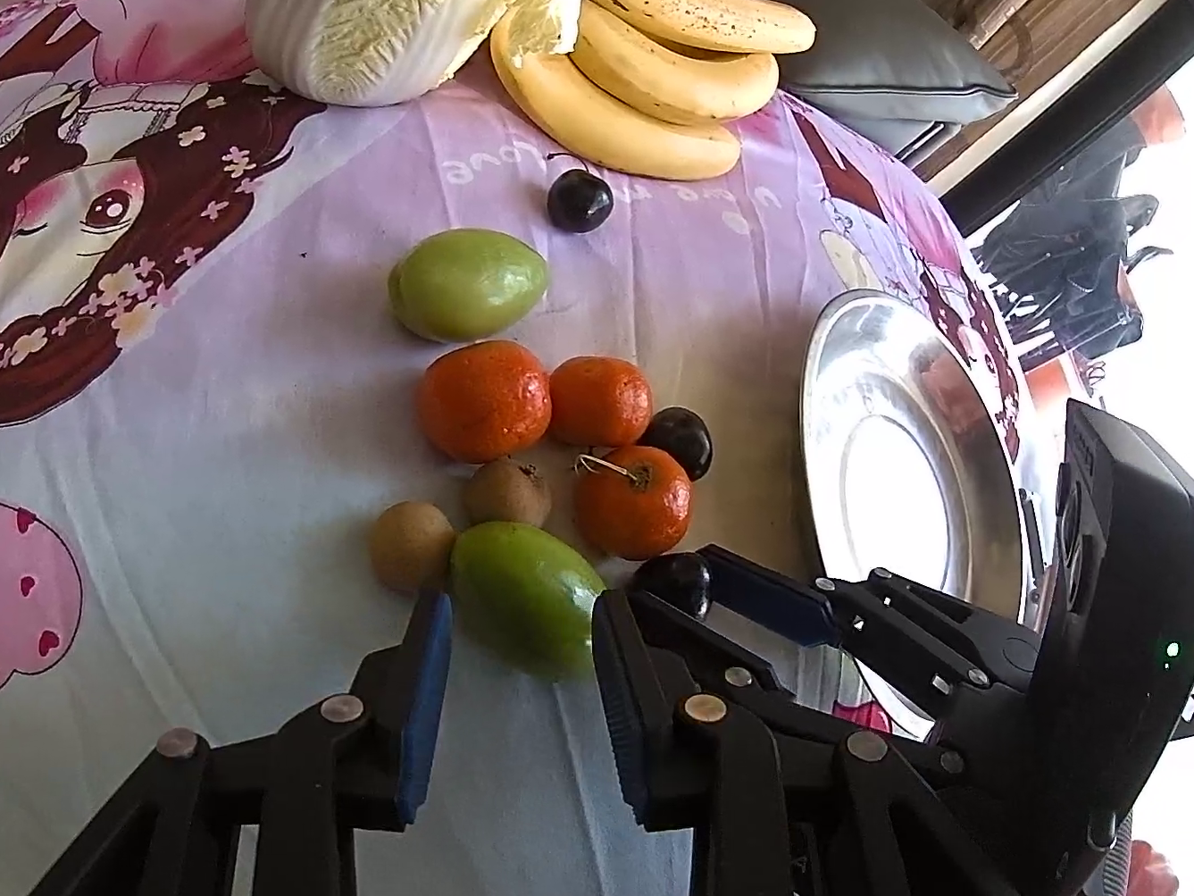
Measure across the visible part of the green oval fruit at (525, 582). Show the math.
Physical span ≈ 3.8 cm
Opposite edges: (513, 664), (534, 527)
Span in the image = √((534 − 513)² + (664 − 527)²) = 139 px
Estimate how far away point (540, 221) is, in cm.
21.8
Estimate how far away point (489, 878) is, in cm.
13.5
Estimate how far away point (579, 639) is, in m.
0.139
